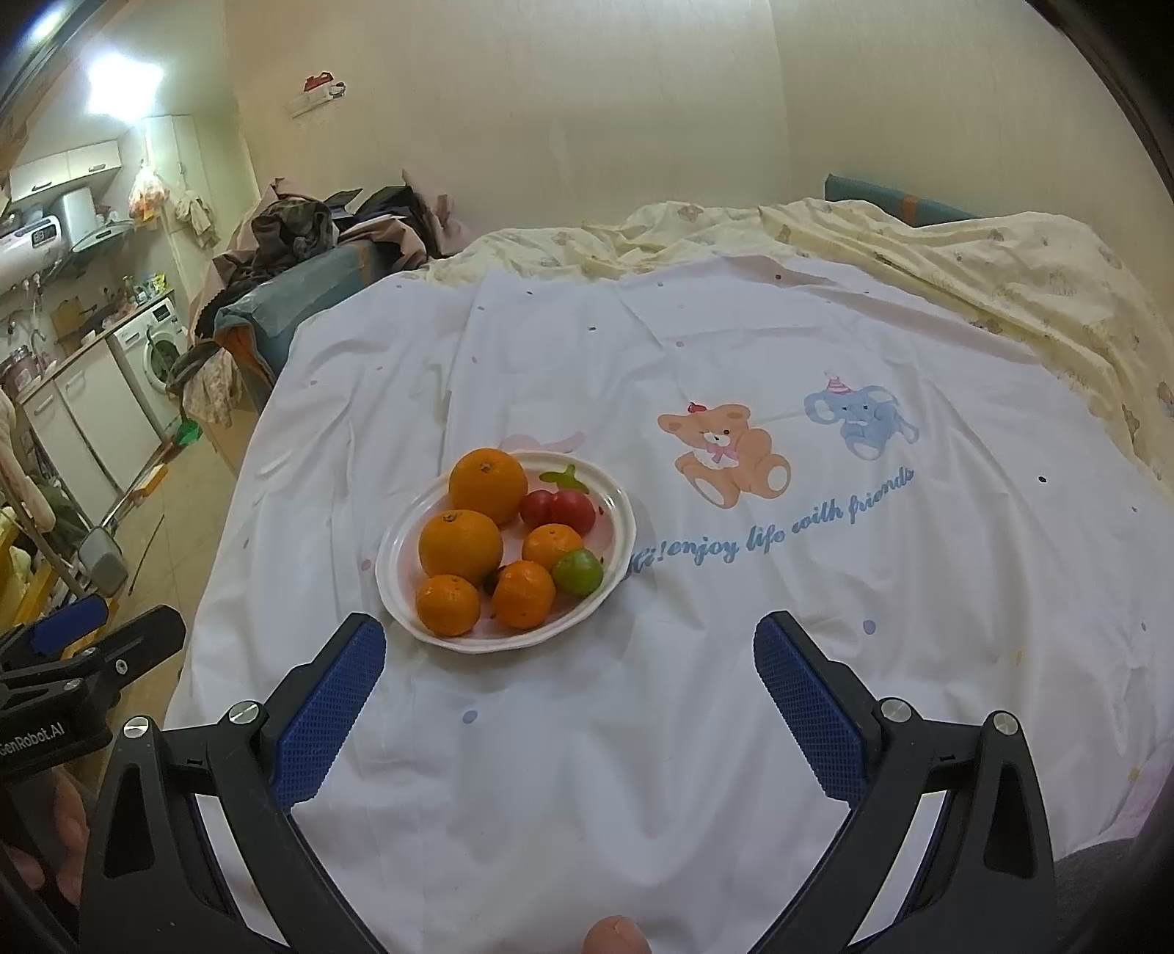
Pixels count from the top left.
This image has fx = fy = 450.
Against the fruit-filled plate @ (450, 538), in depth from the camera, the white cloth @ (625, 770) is closer.
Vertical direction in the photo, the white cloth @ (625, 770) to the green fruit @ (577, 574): up.
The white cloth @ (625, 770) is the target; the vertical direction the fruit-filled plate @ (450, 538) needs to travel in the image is down.
